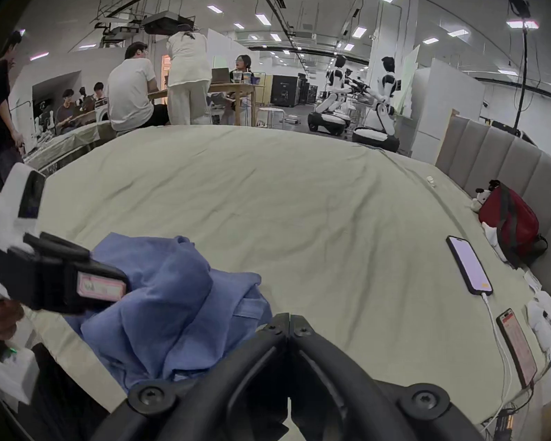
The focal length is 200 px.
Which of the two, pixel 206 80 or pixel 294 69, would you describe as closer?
pixel 206 80

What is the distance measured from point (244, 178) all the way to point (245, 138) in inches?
16.05

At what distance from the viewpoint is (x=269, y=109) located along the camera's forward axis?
222.5 centimetres

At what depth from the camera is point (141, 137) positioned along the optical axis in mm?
854

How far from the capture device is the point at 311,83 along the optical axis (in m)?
5.869

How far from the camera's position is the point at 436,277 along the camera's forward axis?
24.9 cm

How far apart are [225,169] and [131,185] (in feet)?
0.844

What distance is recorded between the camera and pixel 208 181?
0.447m

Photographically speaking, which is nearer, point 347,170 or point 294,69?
point 347,170

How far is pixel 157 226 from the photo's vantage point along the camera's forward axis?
30.7cm

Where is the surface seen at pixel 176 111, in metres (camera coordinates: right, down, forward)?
(-0.822, -0.891, 1.346)

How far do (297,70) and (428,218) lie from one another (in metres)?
7.693

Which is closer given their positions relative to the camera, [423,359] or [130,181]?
[423,359]

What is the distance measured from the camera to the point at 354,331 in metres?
0.186

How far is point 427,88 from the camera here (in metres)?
1.816

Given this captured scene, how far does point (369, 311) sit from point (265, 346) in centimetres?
19.1

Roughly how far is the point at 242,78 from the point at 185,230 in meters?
1.880

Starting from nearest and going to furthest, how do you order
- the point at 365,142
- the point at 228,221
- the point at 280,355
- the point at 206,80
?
the point at 280,355 < the point at 228,221 < the point at 206,80 < the point at 365,142

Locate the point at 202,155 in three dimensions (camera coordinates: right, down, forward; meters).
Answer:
(-0.241, -0.214, 0.601)

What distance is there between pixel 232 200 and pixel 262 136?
22.24 inches

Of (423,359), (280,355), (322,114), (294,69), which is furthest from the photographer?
(294,69)

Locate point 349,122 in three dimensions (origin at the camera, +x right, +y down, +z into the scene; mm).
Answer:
(1403, -1934, 3376)

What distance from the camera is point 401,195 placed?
1.565 ft
